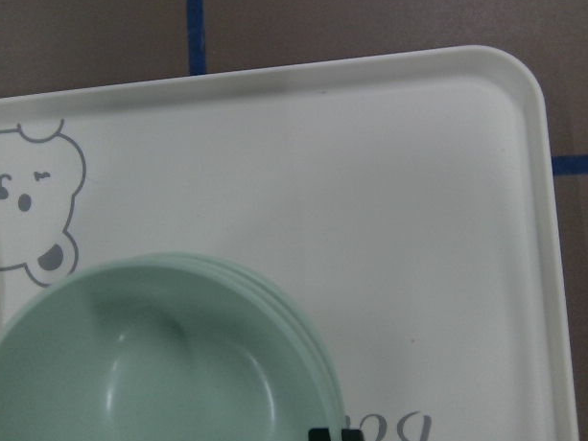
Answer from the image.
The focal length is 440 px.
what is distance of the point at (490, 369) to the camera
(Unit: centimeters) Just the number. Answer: 21.7
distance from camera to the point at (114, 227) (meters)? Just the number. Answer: 0.254
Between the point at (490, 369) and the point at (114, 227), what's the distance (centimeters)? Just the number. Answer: 21.4
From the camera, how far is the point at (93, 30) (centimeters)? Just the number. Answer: 26.7
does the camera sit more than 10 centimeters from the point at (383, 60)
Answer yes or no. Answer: yes
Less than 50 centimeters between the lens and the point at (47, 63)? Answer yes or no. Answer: yes
